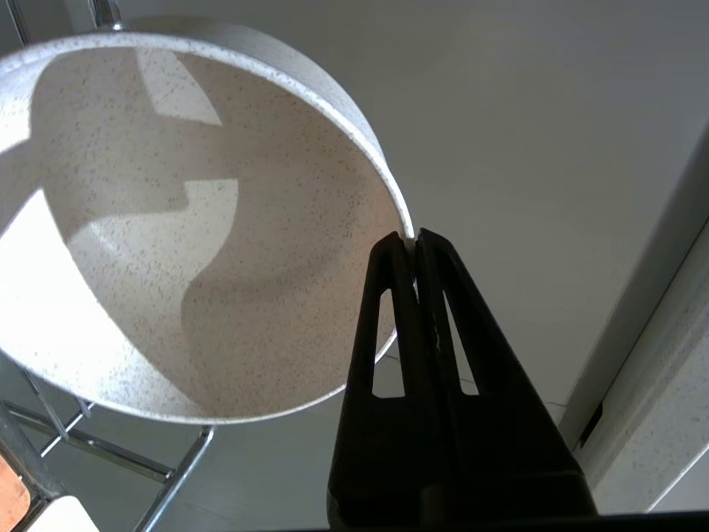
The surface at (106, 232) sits 16 cm from the camera.
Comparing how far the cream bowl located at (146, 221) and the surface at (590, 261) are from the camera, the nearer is the cream bowl located at (146, 221).
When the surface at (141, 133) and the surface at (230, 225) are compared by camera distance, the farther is the surface at (230, 225).
